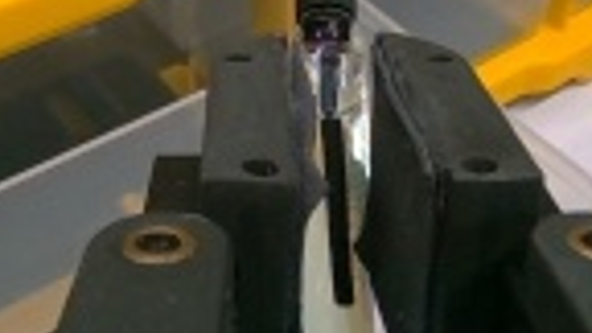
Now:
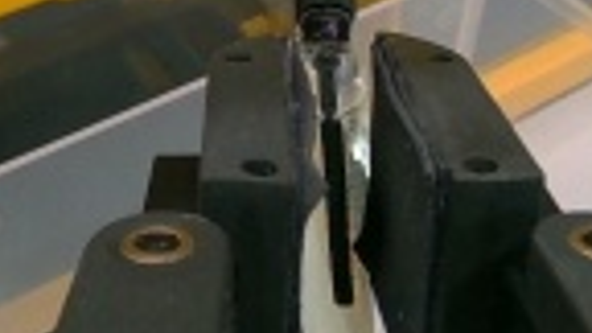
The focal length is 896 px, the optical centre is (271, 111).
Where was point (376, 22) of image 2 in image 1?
hidden
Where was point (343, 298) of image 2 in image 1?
on the gripper
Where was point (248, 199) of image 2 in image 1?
on the gripper
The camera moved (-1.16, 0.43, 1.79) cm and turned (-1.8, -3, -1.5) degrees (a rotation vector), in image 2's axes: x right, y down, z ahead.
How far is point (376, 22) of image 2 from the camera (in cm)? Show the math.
Match in image 1: hidden, so can't triangulate
Estimated depth ~ 16.8 cm
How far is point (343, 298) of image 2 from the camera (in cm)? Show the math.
Match in image 1: it moves with the camera, so can't triangulate
Estimated depth ~ 8.9 cm
